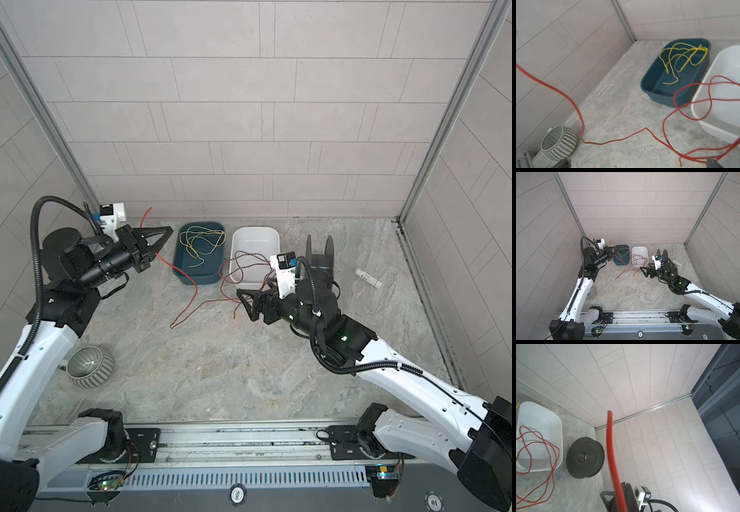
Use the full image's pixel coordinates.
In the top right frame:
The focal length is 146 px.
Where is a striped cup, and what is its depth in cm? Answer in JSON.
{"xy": [559, 142], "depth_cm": 45.2}
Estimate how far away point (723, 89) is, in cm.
40.2
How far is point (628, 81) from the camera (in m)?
0.623
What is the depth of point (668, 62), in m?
0.530
